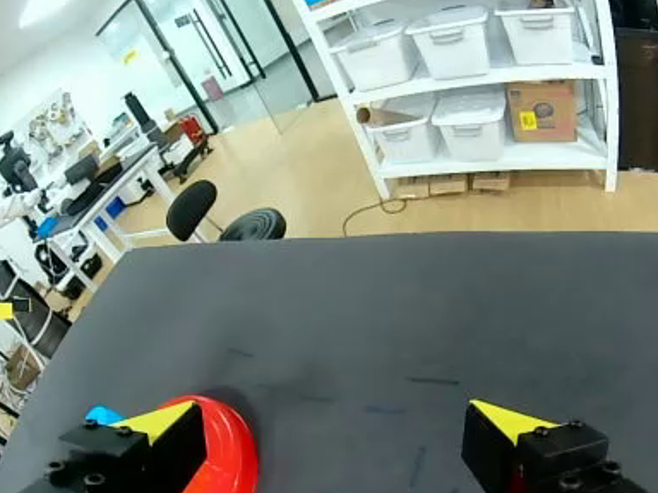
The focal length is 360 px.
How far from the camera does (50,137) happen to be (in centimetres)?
312.7

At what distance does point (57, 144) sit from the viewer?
3.211 metres

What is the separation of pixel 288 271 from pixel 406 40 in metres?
1.218

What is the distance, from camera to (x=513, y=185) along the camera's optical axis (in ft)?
4.866

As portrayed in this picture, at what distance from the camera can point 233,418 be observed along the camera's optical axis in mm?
312

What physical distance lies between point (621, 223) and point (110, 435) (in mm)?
1563

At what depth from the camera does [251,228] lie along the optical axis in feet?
4.614

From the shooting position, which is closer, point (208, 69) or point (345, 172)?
point (345, 172)

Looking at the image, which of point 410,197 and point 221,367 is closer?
point 221,367

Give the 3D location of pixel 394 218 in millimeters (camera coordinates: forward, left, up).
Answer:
(1677, -306, 135)

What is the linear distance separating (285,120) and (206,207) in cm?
236.9

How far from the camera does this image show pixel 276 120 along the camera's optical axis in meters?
3.578

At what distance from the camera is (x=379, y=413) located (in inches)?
10.86

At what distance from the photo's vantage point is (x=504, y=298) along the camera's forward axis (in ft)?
0.998

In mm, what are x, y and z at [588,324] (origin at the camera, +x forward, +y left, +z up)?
(244, -219, -61)

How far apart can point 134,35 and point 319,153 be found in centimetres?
330.8

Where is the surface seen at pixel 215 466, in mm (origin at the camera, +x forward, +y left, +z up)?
(270, 105, -194)

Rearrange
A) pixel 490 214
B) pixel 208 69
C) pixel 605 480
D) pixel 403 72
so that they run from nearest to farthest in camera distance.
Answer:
pixel 605 480
pixel 403 72
pixel 490 214
pixel 208 69

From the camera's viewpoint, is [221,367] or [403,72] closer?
[221,367]

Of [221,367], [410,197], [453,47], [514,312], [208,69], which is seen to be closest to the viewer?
[514,312]

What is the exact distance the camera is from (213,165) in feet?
11.330

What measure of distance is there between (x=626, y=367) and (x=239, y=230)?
1.380 meters

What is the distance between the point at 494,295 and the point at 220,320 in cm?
33.4
